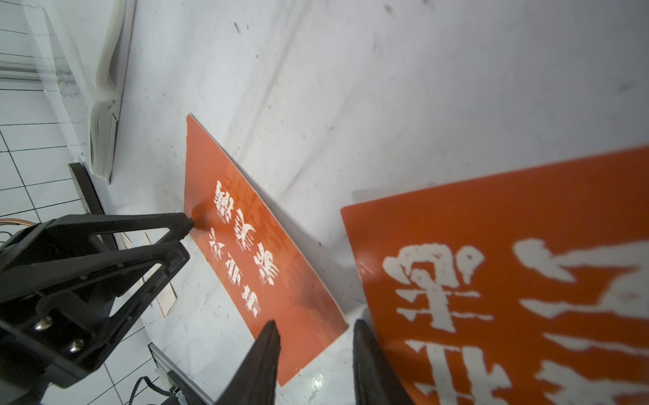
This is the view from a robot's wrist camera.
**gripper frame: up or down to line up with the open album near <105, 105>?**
up

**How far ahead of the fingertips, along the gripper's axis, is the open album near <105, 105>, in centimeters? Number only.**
16.5

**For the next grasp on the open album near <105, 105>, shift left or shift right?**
left

